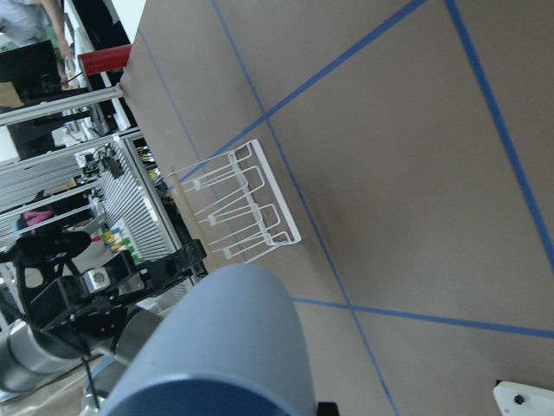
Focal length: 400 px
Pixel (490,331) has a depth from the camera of 51.2 cm.
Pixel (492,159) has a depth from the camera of 42.0 cm.
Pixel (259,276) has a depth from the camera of 18.3 cm.
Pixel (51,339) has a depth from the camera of 42.1 cm.
